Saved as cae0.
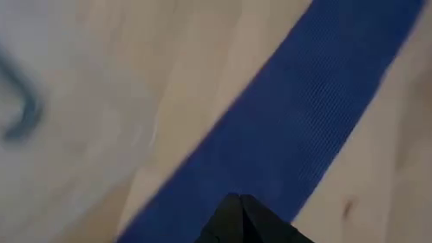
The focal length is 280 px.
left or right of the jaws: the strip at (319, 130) right
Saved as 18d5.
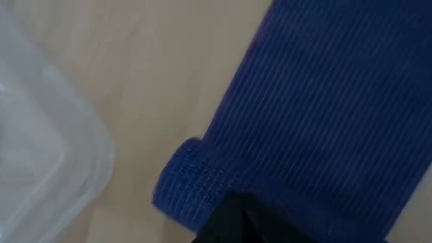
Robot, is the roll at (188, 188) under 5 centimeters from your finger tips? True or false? true
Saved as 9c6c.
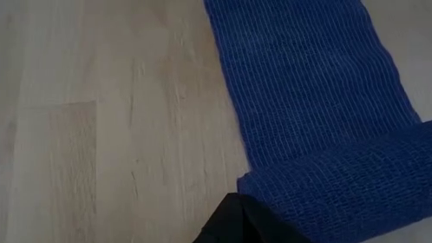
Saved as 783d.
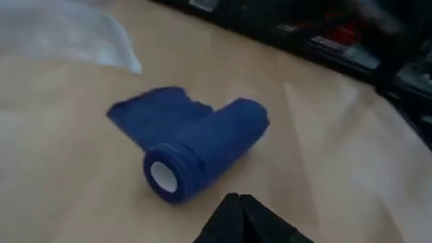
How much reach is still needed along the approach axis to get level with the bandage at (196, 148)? about 7.9 centimeters
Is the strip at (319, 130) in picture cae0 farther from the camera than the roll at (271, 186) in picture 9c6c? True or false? true
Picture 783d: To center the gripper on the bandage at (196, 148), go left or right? left
